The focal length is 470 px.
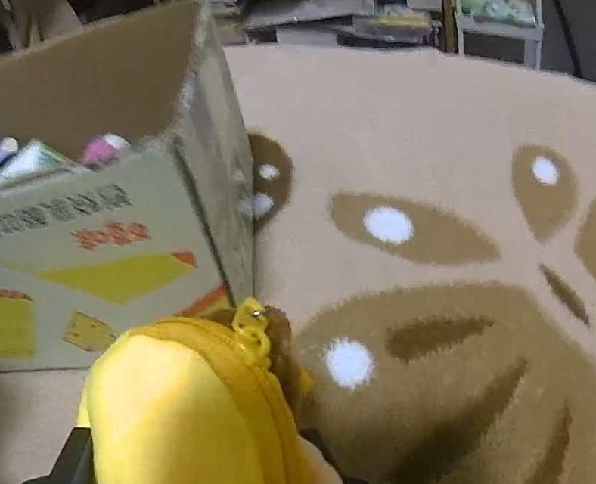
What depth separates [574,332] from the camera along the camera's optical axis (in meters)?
0.187

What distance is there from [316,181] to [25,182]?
18.6 centimetres

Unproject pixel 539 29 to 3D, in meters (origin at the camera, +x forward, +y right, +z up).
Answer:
(0.820, 0.530, 0.460)

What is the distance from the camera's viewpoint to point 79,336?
17.6 centimetres

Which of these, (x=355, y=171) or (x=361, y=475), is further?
(x=355, y=171)

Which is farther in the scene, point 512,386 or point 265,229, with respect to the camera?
point 265,229

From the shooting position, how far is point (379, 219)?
0.250 metres

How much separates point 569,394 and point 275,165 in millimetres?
213

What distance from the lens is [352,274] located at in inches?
8.82

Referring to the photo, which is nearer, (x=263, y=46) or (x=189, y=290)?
(x=189, y=290)

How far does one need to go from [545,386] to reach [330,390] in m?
0.094

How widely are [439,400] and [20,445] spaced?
18.7 centimetres

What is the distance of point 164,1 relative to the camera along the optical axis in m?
1.010

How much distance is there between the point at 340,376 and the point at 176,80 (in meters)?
0.179

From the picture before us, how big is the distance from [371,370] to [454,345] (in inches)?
1.53

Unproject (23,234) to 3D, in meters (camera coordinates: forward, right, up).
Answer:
(0.131, -0.086, 0.005)

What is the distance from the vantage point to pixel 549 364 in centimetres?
17.8

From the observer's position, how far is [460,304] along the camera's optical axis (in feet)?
0.674

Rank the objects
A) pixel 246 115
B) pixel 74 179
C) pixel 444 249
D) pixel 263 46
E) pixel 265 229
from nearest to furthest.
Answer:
1. pixel 74 179
2. pixel 444 249
3. pixel 265 229
4. pixel 246 115
5. pixel 263 46

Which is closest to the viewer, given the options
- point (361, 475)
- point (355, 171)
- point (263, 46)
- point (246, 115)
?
point (361, 475)

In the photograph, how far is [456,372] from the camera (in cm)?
18.1

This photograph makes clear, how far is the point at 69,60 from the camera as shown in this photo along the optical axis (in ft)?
0.745

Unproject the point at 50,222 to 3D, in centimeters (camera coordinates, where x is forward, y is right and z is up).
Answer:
(12.9, -7.5, 0.8)
